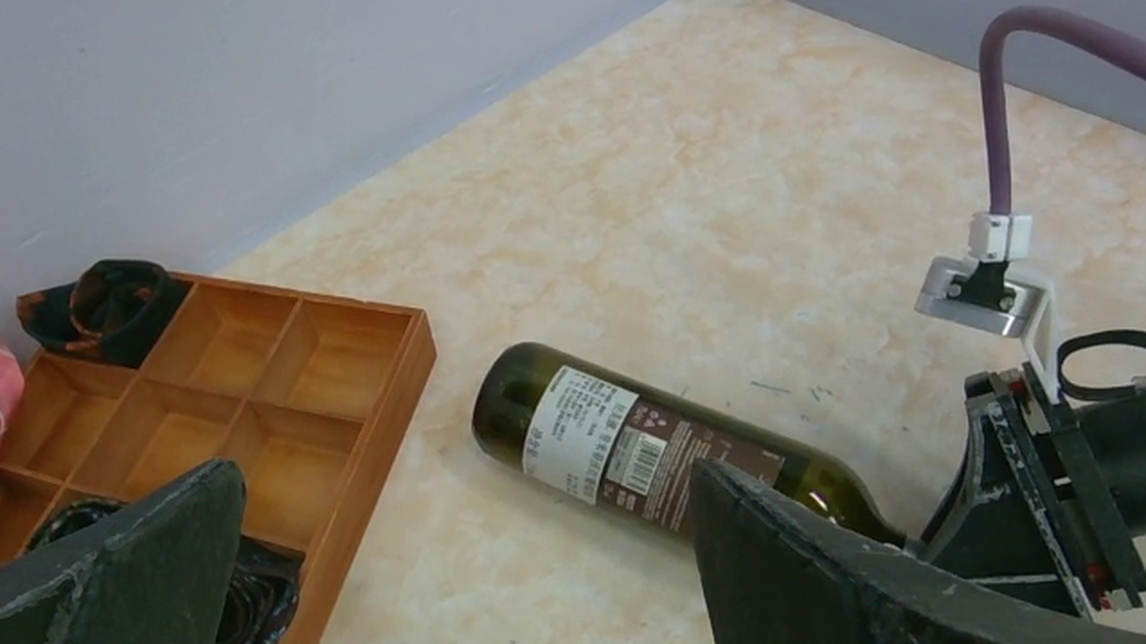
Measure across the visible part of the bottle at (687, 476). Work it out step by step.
Real span ≈ 6.3 cm
Edges: (668, 527), (712, 411)
Apparent span = √((712 - 668)² + (527 - 411)²) = 124 px
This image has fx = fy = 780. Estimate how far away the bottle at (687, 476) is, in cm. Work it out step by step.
Distance from the camera = focal length · real span / apparent span = 780 · 6.3 / 124 = 39.6 cm
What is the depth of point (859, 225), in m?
0.558
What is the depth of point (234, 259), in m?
0.635
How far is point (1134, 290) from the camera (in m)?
0.491
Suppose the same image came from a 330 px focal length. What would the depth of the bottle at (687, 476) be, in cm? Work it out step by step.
Distance from the camera = focal length · real span / apparent span = 330 · 6.3 / 124 = 16.8 cm
